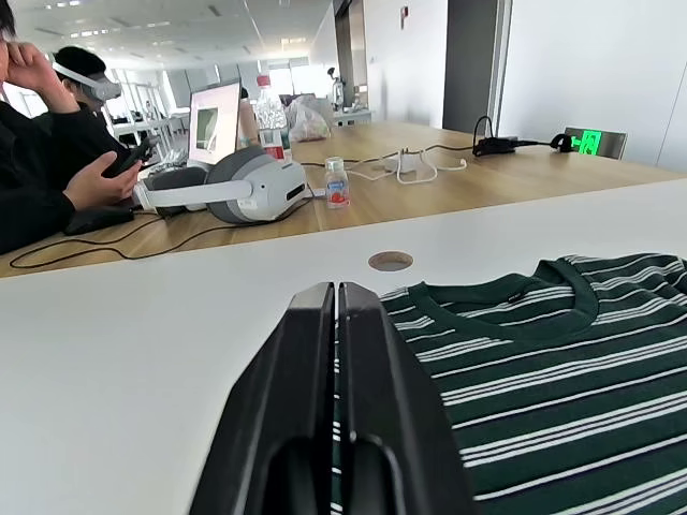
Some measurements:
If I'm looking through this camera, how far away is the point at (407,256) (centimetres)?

Roughly 36.6 centimetres.

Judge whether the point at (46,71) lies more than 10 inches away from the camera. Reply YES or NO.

YES

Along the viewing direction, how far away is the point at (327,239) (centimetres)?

That's 42.5 centimetres.

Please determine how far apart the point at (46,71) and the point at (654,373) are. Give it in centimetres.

Approximately 98.2 centimetres.

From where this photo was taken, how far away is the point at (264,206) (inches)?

It's about 19.2 inches away.

